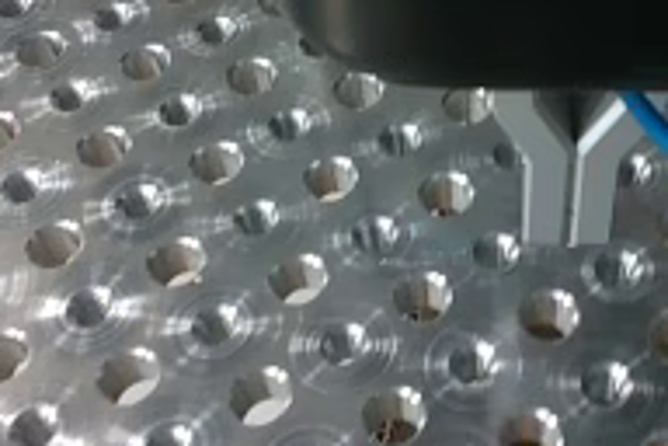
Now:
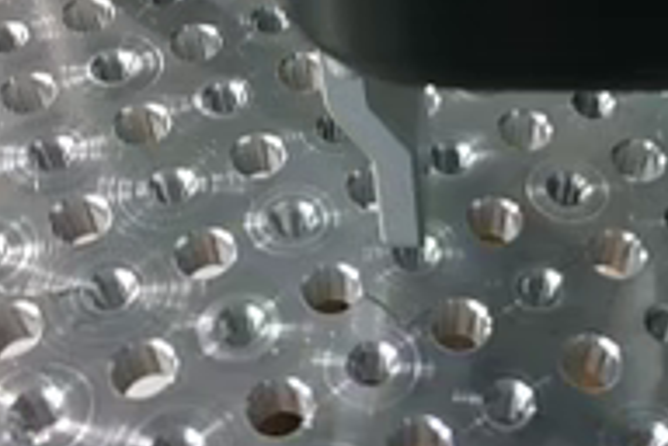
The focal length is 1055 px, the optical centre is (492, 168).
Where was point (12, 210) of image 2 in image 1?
[382, 195]
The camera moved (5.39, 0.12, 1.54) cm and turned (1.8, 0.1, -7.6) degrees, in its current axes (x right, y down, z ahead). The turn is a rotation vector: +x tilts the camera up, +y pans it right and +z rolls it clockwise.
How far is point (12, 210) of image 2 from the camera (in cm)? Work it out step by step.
Match in image 1: (382, 195)
Lens distortion: small
With the camera's turn undone = (382, 195) rotated by (-1.8, -0.1, 7.6) degrees = (375, 213)
Shift in x = 375 − 12 = 363 px
Pixels from centre = 375 − 492 = -117 px
Depth = (focal length × move right − pixels from centre × move ahead) ÷ shift = (1055 × 5.39 − (-117) × 1.54) ÷ 363 = (5686.45 − (-180.18)) ÷ 363 = 5866.63 ÷ 363 = 16.2 cm
